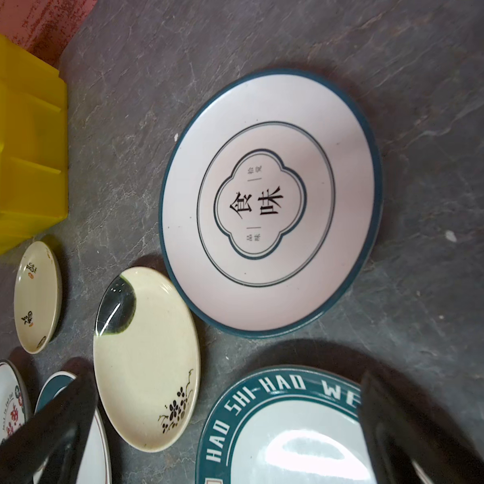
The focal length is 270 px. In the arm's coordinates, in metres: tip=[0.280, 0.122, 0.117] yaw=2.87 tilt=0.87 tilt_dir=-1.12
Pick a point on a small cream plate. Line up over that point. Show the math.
Small cream plate: pixel (146, 341)
Going straight down, the gripper lands at: (321, 337)
Error right in the image ≈ -0.170 m
Error up in the image ≈ -0.022 m
Image right, in the arm's axes = (cos(yaw), sin(yaw)) = (cos(2.87), sin(2.87)) = (-0.963, 0.268)
Image up, in the arm's axes = (-sin(yaw), cos(yaw)) = (-0.268, -0.963)
Move = error right × image right + error up × image up = -0.170 × (-0.963, 0.268) + (-0.022) × (-0.268, -0.963) = (0.170, -0.024) m
New position = tip + move = (0.280, 0.122) + (0.170, -0.024) = (0.450, 0.098) m
Length of the move = √(0.170² + (-0.024)²) = 0.172 m
Lined up before the move (within 0.02 m)? 0.172 ≥ 0.02, so no
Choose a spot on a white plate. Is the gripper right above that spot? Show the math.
White plate: pixel (272, 188)
Going straight down, the gripper lands at: (321, 337)
Error right in the image ≈ -0.028 m
Error up in the image ≈ 0.097 m
Image right, in the arm's axes = (cos(yaw), sin(yaw)) = (cos(2.87), sin(2.87)) = (-0.963, 0.268)
Image up, in the arm's axes = (-sin(yaw), cos(yaw)) = (-0.268, -0.963)
Move = error right × image right + error up × image up = -0.028 × (-0.963, 0.268) + 0.097 × (-0.268, -0.963) = (0.001, -0.101) m
New position = tip + move = (0.280, 0.122) + (0.001, -0.101) = (0.281, 0.021) m
Length of the move = √(0.001² + (-0.101)²) = 0.101 m
Lined up (within 0.02 m)? 0.101 ≥ 0.02, so no
